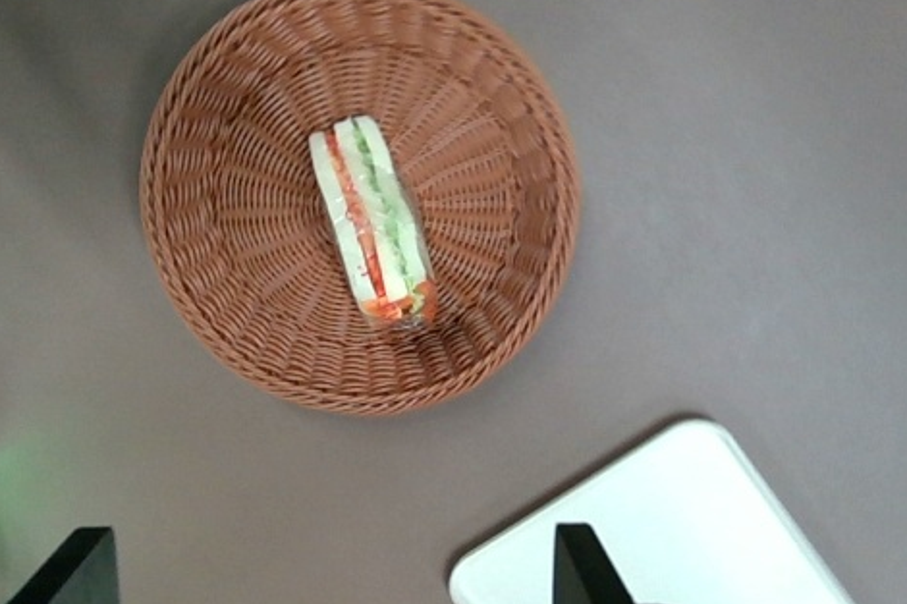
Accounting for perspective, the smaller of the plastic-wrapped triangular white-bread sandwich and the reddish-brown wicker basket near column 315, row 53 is the plastic-wrapped triangular white-bread sandwich.
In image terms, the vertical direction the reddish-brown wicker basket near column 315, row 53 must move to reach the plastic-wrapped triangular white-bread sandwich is down.
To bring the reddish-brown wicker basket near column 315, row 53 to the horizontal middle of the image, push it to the right.
